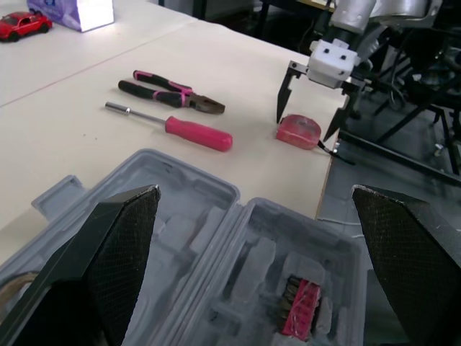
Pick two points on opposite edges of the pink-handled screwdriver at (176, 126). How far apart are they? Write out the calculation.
Actual size ≈ 17.8 cm
Edge pixels: (106, 103), (232, 145)
Size in the image = √((232 - 106)² + (145 - 103)²) = 133 px
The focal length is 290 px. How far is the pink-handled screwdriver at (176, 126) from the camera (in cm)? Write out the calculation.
Depth = focal length × actual size / size in the image = 290 × 17.8 / 133 = 38.8 cm
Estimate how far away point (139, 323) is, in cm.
19.4
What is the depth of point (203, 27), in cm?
68.0
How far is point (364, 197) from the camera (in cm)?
9.5
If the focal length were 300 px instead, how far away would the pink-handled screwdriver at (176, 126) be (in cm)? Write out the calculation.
Depth = focal length × actual size / size in the image = 300 × 17.8 / 133 = 40.2 cm
